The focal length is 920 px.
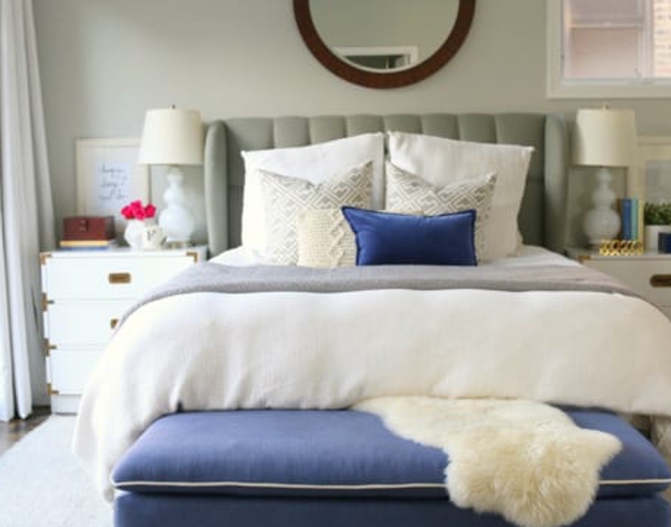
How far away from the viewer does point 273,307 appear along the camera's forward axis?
249 centimetres

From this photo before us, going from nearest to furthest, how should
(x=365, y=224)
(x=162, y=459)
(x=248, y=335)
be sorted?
(x=162, y=459), (x=248, y=335), (x=365, y=224)

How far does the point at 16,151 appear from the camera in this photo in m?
4.20

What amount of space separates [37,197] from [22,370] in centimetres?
84

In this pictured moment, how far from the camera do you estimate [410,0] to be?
4420 millimetres

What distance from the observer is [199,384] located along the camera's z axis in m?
2.39

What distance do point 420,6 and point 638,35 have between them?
1.08 meters

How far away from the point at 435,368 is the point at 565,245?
85.3 inches

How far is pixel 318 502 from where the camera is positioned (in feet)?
6.70

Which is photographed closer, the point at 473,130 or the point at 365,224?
the point at 365,224

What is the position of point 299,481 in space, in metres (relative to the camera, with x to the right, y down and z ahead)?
(-0.08, 0.47, 2.01)

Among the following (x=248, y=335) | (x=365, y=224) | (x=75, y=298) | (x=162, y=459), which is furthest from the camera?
(x=75, y=298)

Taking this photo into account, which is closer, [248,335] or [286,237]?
[248,335]

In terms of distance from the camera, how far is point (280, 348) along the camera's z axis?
2412 mm

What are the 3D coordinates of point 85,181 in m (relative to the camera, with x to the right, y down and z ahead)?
(-1.22, -0.40, 4.58)

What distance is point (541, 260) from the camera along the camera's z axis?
142 inches

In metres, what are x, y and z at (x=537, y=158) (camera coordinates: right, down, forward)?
(0.96, -0.50, 4.36)

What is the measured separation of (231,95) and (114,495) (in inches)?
101

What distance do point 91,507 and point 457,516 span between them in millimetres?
1474

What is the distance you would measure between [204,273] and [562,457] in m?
1.49

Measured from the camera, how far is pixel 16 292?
13.7 ft

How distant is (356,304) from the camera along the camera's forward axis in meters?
2.51
